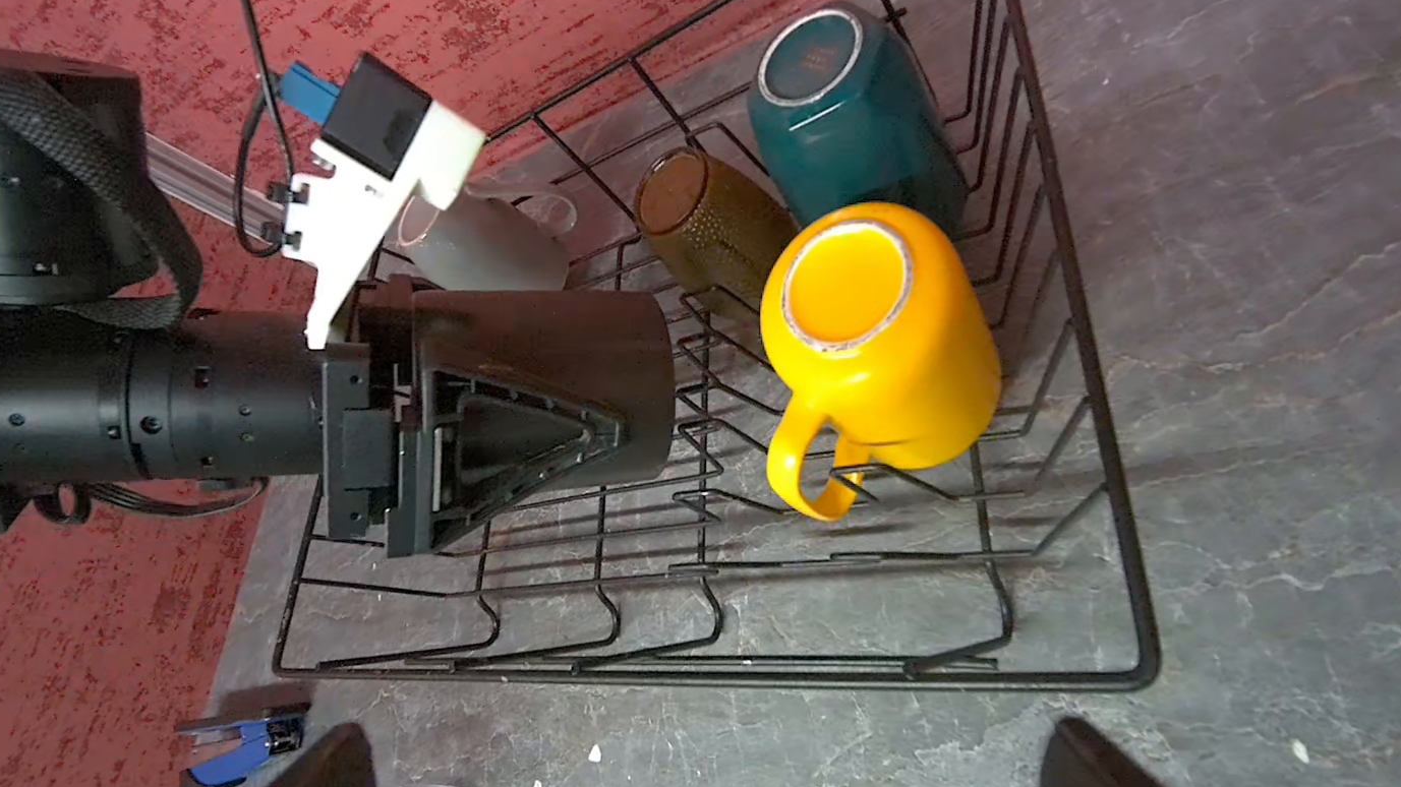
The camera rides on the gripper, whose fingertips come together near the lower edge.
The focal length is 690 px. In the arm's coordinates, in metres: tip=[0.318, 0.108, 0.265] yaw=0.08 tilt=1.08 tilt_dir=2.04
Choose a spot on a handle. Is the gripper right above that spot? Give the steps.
Handle: pixel (806, 418)
Spot straight below the gripper: (1047, 755)
Error right in the picture ~ -0.041 m
Error up in the picture ~ 0.111 m
Picture right, in the arm's axes = (cos(yaw), sin(yaw)) = (cos(0.08), sin(0.08)) = (0.997, 0.080)
Picture up, in the arm's axes = (-sin(yaw), cos(yaw)) = (-0.080, 0.997)
Move = error right * picture right + error up * picture up = -0.041 * (0.997, 0.080) + 0.111 * (-0.080, 0.997) = (-0.050, 0.107) m
Target = tip + move = (0.318, 0.108) + (-0.050, 0.107) = (0.268, 0.215) m
Distance to move = sqrt((-0.050)**2 + 0.107**2) = 0.118 m
Lined up (within 0.02 m)? 0.118 >= 0.02, so no
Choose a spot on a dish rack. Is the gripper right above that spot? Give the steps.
Dish rack: pixel (976, 579)
Spot straight below the gripper: (1047, 755)
Error right in the picture ~ -0.015 m
Error up in the picture ~ 0.068 m
Picture right, in the arm's axes = (cos(yaw), sin(yaw)) = (cos(0.08), sin(0.08)) = (0.997, 0.080)
Picture up, in the arm's axes = (-sin(yaw), cos(yaw)) = (-0.080, 0.997)
Move = error right * picture right + error up * picture up = -0.015 * (0.997, 0.080) + 0.068 * (-0.080, 0.997) = (-0.020, 0.067) m
Target = tip + move = (0.318, 0.108) + (-0.020, 0.067) = (0.298, 0.175) m
Distance to move = sqrt((-0.020)**2 + 0.067**2) = 0.070 m
Lined up (within 0.02 m)? 0.070 >= 0.02, so no
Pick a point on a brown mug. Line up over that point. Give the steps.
Brown mug: pixel (718, 227)
Spot straight below the gripper: (1047, 755)
Error right in the picture ~ -0.088 m
Error up in the picture ~ 0.231 m
Picture right, in the arm's axes = (cos(yaw), sin(yaw)) = (cos(0.08), sin(0.08)) = (0.997, 0.080)
Picture up, in the arm's axes = (-sin(yaw), cos(yaw)) = (-0.080, 0.997)
Move = error right * picture right + error up * picture up = -0.088 * (0.997, 0.080) + 0.231 * (-0.080, 0.997) = (-0.106, 0.223) m
Target = tip + move = (0.318, 0.108) + (-0.106, 0.223) = (0.212, 0.331) m
Distance to move = sqrt((-0.106)**2 + 0.223**2) = 0.247 m
Lined up before the move (within 0.02 m)? 0.247 >= 0.02, so no
